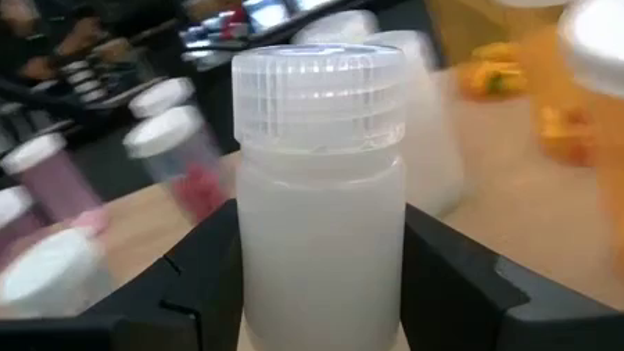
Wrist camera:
Operator: What distance is point (340, 167) from the camera at, in cm? Just the number.
Robot: 8.0
Operator: Of point (337, 4) and point (350, 99), which sits deeper in the scene?
Robot: point (337, 4)
Operator: From where this photo was taken, how far away is the frosted white bottle near (319, 233), in cm? Just the number.
Robot: 8.3
